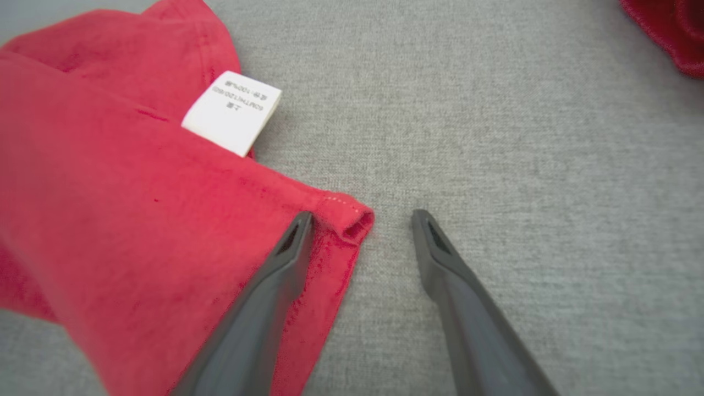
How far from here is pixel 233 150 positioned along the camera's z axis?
10.7 cm

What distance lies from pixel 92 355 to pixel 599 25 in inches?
10.50

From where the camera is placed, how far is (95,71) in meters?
0.13

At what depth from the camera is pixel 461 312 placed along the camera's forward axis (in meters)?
0.07

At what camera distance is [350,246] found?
0.10 metres

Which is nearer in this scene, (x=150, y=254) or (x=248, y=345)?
(x=248, y=345)

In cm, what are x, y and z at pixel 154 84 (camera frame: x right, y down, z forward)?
(-9.6, -5.6, 13.0)

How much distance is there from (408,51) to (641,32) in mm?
120

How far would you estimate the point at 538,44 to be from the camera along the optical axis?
0.13 meters

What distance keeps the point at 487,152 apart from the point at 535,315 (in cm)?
5.9

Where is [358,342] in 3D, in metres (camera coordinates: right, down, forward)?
(0.002, 0.044, 0.082)

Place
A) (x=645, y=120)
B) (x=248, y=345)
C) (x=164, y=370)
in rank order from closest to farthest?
(x=248, y=345) < (x=164, y=370) < (x=645, y=120)

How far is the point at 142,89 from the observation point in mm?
129

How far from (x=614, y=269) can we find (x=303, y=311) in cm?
9.8

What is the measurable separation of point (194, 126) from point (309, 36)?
3.60 inches

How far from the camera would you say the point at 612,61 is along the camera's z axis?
121 millimetres

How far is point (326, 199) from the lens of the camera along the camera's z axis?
0.10m

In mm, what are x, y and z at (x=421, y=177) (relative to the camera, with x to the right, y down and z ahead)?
(27, -8, 104)

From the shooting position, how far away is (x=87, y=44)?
13.5cm

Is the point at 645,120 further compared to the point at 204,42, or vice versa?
the point at 204,42

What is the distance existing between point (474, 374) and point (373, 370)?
3.2 centimetres

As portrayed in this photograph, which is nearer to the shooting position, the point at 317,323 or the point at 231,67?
the point at 317,323

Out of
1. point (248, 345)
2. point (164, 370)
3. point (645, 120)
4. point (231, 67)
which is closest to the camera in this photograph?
point (248, 345)
